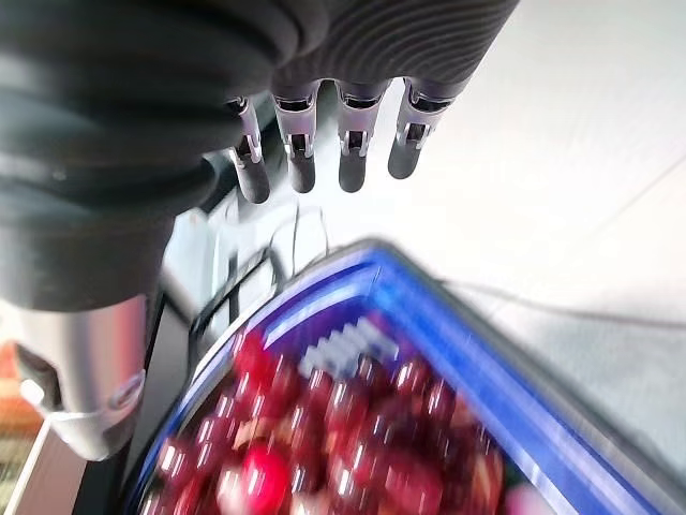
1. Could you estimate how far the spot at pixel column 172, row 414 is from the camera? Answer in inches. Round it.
12 in
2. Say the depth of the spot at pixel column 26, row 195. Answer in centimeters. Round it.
4 cm
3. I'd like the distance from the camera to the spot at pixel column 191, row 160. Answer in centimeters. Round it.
5 cm
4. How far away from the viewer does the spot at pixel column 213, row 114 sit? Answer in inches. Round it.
2 in
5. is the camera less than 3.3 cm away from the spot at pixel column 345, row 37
No
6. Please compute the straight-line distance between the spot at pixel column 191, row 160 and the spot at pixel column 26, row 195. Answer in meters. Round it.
0.02 m
